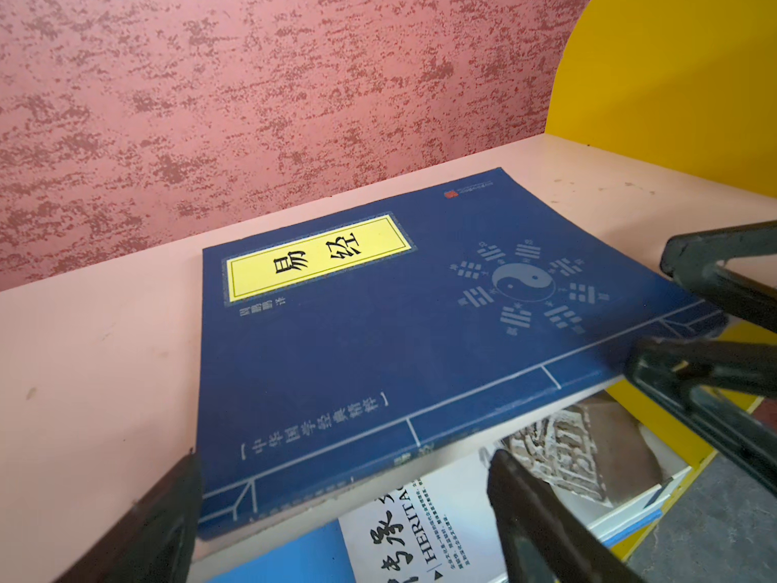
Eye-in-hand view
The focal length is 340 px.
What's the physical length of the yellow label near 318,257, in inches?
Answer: 3.6 inches
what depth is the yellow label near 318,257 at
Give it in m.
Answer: 0.175 meters
